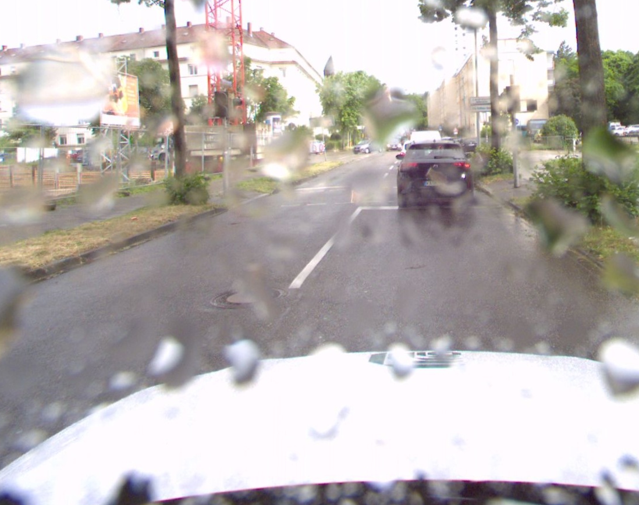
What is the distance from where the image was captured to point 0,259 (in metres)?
8.36

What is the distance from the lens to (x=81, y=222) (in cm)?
1206

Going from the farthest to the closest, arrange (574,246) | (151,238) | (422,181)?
(422,181), (151,238), (574,246)

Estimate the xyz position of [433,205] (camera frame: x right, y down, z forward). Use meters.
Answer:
(2.64, -1.05, 12.61)

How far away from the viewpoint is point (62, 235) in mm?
10456

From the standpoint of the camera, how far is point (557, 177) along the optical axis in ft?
29.5

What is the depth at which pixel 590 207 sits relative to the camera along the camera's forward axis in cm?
827

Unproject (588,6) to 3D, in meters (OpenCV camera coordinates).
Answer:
(4.38, -3.89, 8.10)

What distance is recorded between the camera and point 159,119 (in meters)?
54.2

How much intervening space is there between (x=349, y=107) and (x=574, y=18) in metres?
67.0

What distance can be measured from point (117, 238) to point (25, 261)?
1971 millimetres

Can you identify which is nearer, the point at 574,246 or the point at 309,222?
the point at 574,246

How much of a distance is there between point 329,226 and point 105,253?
361 cm

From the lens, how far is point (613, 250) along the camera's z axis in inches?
258

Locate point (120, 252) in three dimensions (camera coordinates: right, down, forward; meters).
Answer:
(-3.00, -0.09, 9.62)

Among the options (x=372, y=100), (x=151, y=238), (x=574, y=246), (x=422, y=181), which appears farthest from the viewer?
(x=372, y=100)

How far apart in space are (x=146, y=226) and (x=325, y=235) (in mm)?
3655

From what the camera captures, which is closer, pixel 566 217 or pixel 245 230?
pixel 566 217

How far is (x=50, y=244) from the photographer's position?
9246 millimetres

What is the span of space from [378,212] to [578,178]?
4870mm

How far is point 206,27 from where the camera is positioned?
39042 millimetres

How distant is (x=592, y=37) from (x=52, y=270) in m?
8.63
